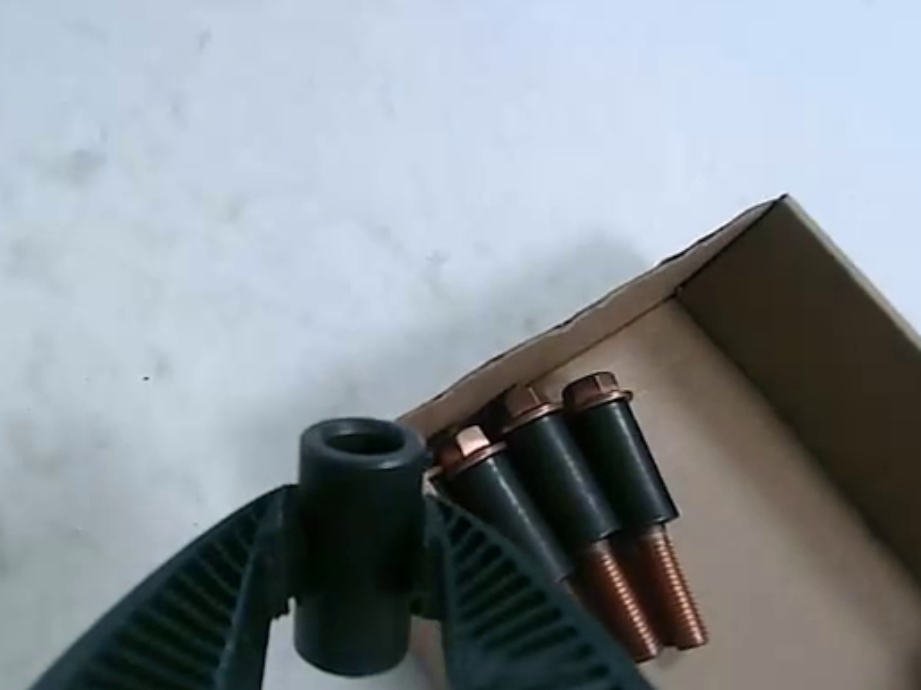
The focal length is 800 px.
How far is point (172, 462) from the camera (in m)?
0.204
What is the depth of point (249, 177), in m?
0.248
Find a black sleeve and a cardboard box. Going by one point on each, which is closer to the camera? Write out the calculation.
Black sleeve: at (356, 560), depth ≈ 12.4 cm
Cardboard box: at (825, 372), depth ≈ 23.8 cm
Depths: 12.4 < 23.8
Closer: black sleeve
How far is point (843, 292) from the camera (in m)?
0.223
